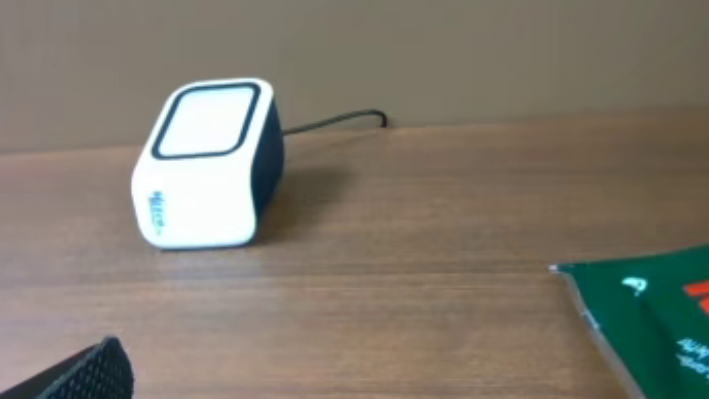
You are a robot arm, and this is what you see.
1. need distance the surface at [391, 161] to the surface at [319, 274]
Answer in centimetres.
16.1 cm.
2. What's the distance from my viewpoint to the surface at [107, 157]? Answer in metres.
0.696 m.
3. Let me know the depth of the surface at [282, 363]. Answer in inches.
15.5 in.
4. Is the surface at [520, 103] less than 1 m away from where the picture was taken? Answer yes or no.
Yes.
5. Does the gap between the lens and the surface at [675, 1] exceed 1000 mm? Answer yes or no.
No.
